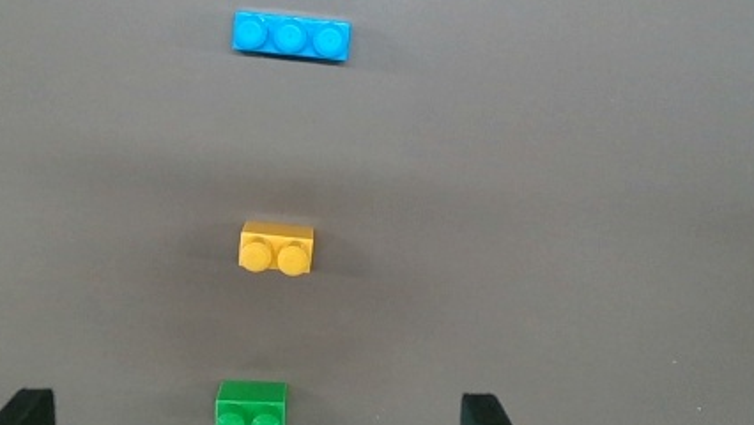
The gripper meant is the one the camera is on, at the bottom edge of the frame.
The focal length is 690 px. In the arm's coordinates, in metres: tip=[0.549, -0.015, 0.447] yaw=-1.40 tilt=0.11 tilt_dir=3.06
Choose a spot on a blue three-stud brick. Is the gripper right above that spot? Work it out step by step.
Blue three-stud brick: pixel (292, 38)
Where the gripper would land: (306, 117)
Gap right in the picture: about -0.009 m
Gap up in the picture: about 0.072 m
Picture right, in the arm's axes = (cos(yaw), sin(yaw)) = (cos(-1.40), sin(-1.40)) = (0.170, -0.985)
Picture up, in the arm's axes = (-sin(yaw), cos(yaw)) = (0.985, 0.170)
Move = gap right * picture right + gap up * picture up = -0.009 * (0.170, -0.985) + 0.072 * (0.985, 0.170) = (0.069, 0.021) m
Goal = tip + move = (0.549, -0.015) + (0.069, 0.021) = (0.618, 0.006) m
Length of the move = sqrt(0.069^2 + 0.021^2) = 0.072 m
Lined up (within 0.02 m)? 0.072 >= 0.02, so no
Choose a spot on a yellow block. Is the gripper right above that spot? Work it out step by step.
Yellow block: pixel (276, 247)
Where the gripper would land: (306, 117)
Gap right in the picture: about -0.027 m
Gap up in the picture: about -0.106 m
Picture right, in the arm's axes = (cos(yaw), sin(yaw)) = (cos(-1.40), sin(-1.40)) = (0.170, -0.985)
Picture up, in the arm's axes = (-sin(yaw), cos(yaw)) = (0.985, 0.170)
Move = gap right * picture right + gap up * picture up = -0.027 * (0.170, -0.985) + (-0.106) * (0.985, 0.170) = (-0.109, 0.009) m
Goal = tip + move = (0.549, -0.015) + (-0.109, 0.009) = (0.440, -0.006) m
Length of the move = sqrt((-0.109)^2 + 0.009^2) = 0.109 m
Lined up (within 0.02 m)? 0.109 >= 0.02, so no
